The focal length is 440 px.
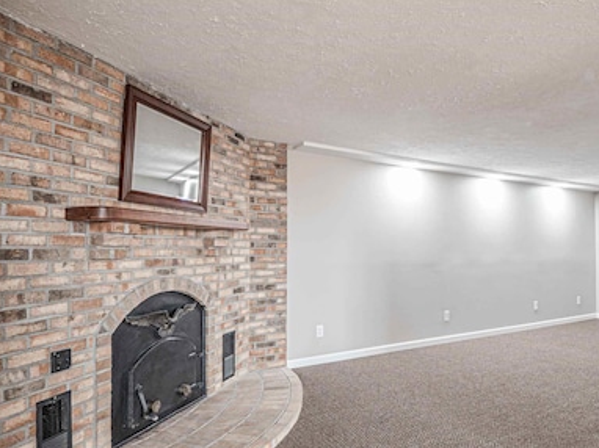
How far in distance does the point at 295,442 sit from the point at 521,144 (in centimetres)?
347

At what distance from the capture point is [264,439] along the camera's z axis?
2.78 m

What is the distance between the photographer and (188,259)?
3.49 metres

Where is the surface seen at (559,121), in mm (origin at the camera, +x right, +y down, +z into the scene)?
(2162, -857, 3382)

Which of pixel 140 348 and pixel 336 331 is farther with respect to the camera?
pixel 336 331

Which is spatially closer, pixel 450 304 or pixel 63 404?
pixel 63 404

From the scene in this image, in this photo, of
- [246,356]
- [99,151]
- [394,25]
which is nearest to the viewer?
[394,25]

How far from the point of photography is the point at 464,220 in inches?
224

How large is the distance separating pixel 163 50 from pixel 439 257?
4063 mm

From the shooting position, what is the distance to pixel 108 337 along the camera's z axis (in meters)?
2.70

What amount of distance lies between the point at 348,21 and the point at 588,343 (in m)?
5.21

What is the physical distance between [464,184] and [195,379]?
4.15 metres

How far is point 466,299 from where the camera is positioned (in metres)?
5.64

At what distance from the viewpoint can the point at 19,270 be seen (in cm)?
226

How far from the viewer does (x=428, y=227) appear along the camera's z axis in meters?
5.40

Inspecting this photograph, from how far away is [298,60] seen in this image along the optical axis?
2.57m

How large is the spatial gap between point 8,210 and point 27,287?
14.2 inches

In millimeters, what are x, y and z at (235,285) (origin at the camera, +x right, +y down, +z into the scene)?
(-538, 573, 4121)

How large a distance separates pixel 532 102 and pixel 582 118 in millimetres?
671

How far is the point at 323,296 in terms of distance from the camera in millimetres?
4767

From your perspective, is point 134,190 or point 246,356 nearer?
point 134,190

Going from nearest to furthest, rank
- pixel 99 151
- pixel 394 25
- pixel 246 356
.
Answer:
pixel 394 25 < pixel 99 151 < pixel 246 356

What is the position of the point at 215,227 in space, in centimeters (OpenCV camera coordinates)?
(-59, 4, 347)
